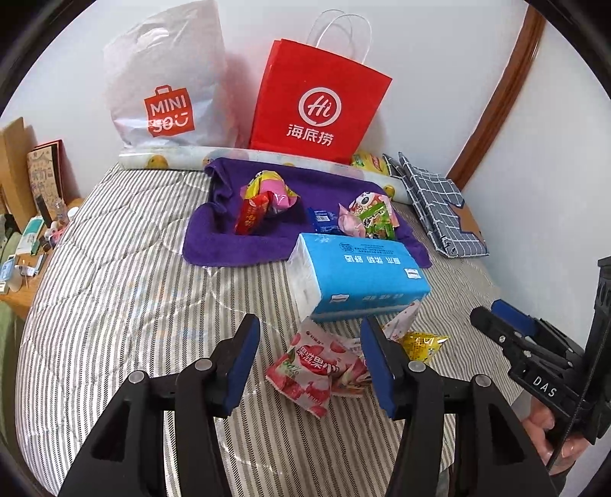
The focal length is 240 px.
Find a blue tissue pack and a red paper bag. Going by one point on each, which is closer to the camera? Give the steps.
Blue tissue pack: pixel (340, 278), depth ≈ 22.4 cm
Red paper bag: pixel (319, 101), depth ≈ 37.9 cm
Comparison: 22.4 < 37.9
Answer: blue tissue pack
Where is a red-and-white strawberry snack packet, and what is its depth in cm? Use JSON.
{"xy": [319, 366], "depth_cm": 18.4}
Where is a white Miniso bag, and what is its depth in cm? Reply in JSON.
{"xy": [166, 92], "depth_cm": 26.2}
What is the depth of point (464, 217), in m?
0.565
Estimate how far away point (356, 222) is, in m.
0.339
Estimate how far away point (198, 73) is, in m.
0.255
